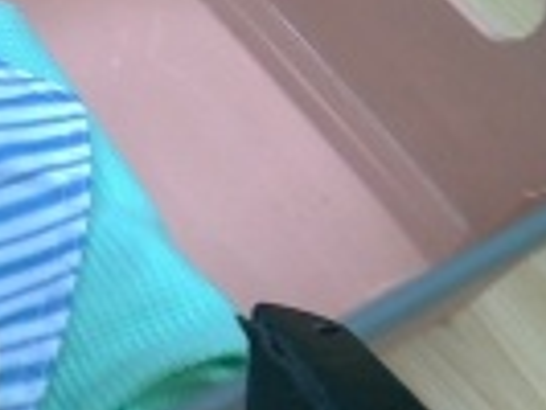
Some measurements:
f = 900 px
How far back from the lens is pixel (x=498, y=174)?
[A] 72mm [B] 290mm [C] 144mm

[B] 290mm

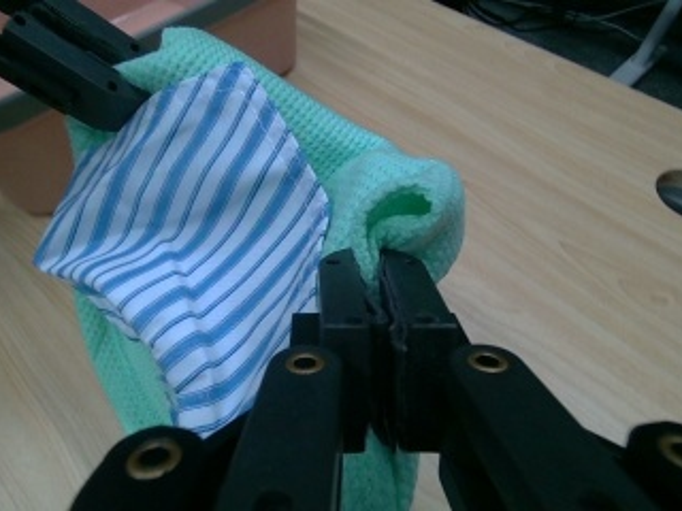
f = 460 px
How far back from the lens is pixel (x=403, y=224)?
[A] 198mm [B] 117mm

[B] 117mm

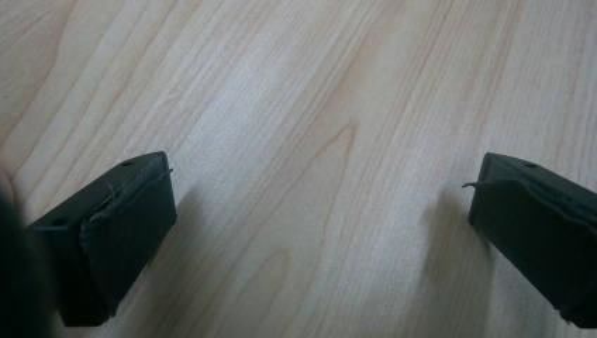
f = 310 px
How far back from the lens is pixel (x=338, y=251)?
[A] 94mm [B] 48mm

[A] 94mm

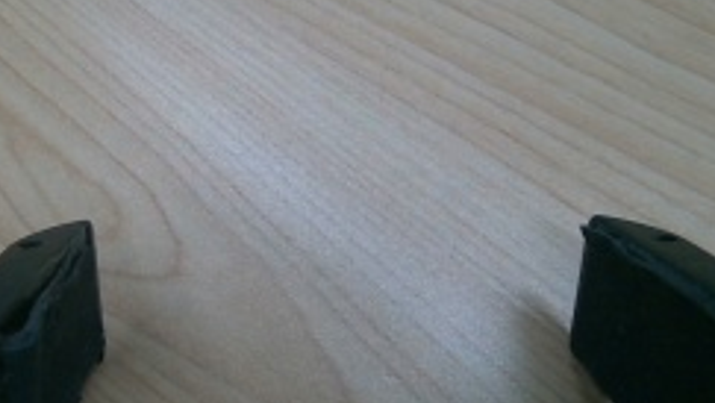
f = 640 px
How far back from the lens is pixel (x=178, y=260)?
[A] 57mm [B] 109mm

[B] 109mm

